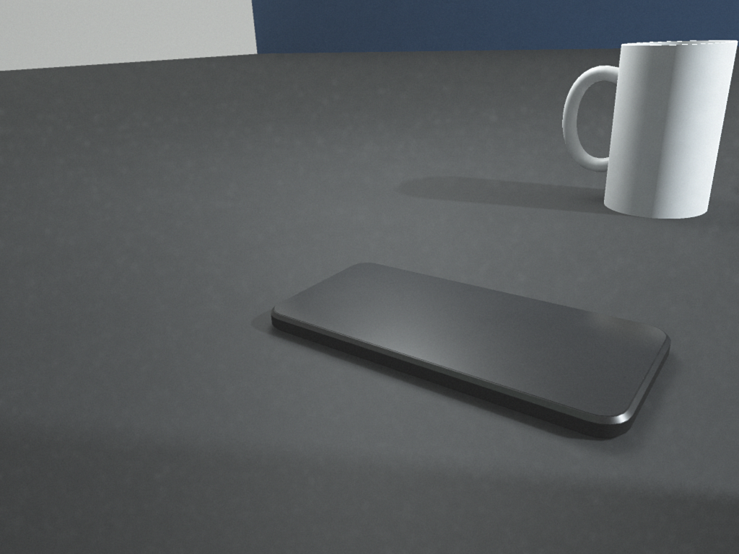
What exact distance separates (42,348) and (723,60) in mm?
403

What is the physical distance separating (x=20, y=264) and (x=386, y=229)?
229mm

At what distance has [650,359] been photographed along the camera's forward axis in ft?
0.704

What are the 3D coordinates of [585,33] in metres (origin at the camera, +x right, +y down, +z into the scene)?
(1.080, -1.217, 2.957)

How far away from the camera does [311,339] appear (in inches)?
9.96

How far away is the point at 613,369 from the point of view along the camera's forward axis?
0.687ft

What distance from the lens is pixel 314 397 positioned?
0.709 ft

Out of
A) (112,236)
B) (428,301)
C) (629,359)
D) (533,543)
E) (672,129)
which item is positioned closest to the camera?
(533,543)

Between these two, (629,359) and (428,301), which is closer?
(629,359)

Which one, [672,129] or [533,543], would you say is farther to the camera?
[672,129]

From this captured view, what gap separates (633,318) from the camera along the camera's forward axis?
10.34 inches

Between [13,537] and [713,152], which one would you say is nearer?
[13,537]

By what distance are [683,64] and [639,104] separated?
0.033 meters

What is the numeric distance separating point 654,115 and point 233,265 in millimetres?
277

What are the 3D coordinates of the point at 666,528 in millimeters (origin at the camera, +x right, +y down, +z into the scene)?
(77, 65, 154)

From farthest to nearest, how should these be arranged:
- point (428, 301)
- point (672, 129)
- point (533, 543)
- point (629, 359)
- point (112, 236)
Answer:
point (112, 236) > point (672, 129) > point (428, 301) > point (629, 359) > point (533, 543)

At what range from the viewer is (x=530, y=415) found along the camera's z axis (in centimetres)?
19.8

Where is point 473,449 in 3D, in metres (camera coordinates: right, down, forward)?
(0.032, 0.054, 0.186)

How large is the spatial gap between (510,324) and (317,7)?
4.474m

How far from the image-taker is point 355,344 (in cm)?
23.8

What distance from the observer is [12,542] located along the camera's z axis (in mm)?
158

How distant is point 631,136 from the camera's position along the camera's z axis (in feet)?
1.272
